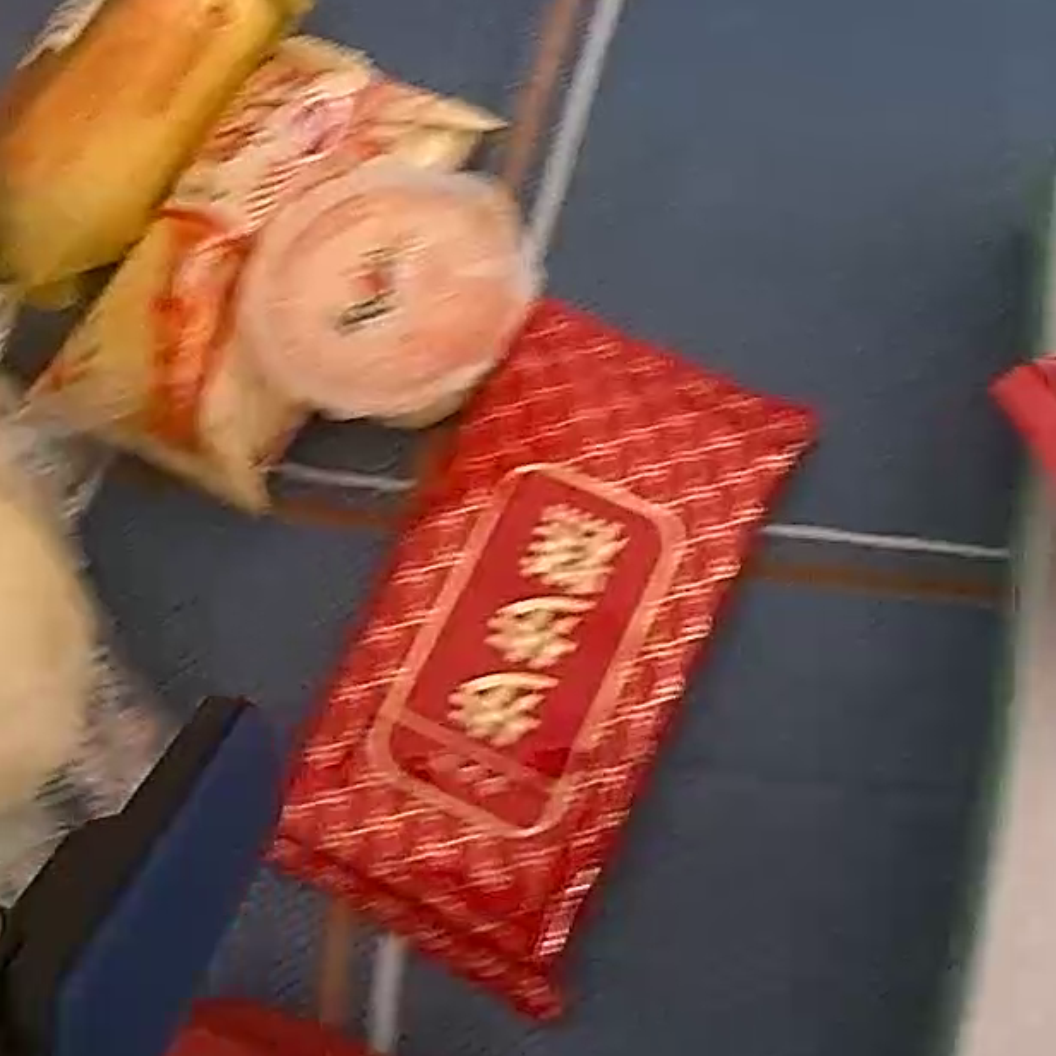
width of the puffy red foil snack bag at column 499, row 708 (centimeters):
5.4
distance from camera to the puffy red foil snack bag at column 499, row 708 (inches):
6.4
